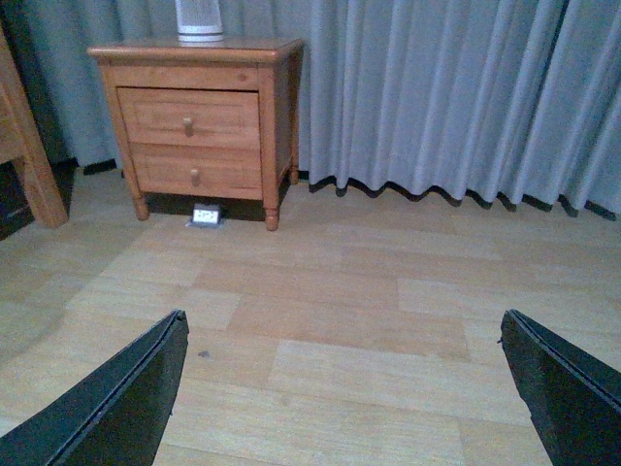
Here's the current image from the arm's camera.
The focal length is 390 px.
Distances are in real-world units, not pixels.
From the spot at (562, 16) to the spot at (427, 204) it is 62.6 centimetres.
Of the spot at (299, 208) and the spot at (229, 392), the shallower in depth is the spot at (229, 392).
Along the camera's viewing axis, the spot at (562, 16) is 98.2 centimetres out.
